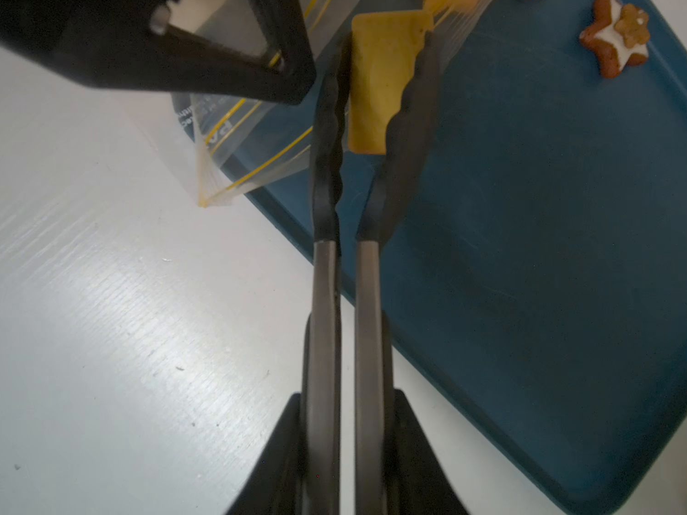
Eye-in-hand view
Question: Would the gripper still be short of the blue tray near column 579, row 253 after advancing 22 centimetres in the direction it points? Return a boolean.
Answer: false

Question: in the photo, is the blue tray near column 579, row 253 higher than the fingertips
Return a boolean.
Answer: true

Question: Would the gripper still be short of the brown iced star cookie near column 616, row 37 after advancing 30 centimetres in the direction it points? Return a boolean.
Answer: false

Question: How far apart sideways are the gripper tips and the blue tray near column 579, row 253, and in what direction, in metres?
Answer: right by 0.162 metres

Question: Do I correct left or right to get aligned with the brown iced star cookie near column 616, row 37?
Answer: right

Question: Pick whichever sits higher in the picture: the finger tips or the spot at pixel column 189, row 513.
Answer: the finger tips

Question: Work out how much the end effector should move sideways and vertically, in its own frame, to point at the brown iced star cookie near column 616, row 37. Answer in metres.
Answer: right by 0.179 metres, up by 0.106 metres

